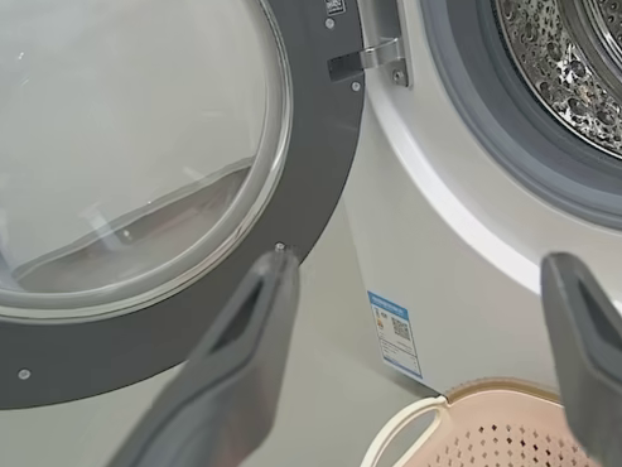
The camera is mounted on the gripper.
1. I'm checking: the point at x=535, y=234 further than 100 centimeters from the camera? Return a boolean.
False
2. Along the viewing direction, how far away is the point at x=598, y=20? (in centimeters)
69.2 centimeters
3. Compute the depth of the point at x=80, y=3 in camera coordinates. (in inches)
13.9 inches
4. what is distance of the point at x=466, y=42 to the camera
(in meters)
0.470 meters
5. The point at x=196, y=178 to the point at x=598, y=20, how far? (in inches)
21.6 inches
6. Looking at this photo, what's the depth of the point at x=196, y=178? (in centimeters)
39.6 centimeters
